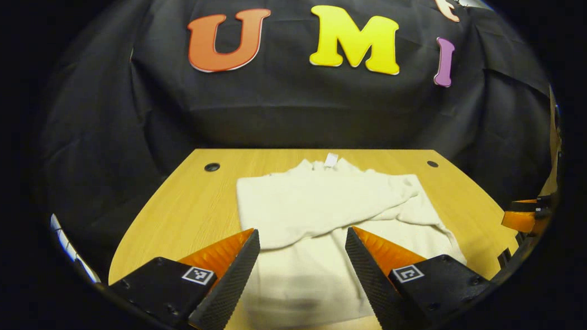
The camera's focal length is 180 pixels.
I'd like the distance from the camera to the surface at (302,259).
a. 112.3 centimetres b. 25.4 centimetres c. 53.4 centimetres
b
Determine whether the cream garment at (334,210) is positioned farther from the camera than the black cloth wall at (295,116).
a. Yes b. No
b
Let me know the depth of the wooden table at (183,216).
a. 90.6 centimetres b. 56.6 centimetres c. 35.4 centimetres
c
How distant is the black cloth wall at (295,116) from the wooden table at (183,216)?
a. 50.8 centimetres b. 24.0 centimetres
a
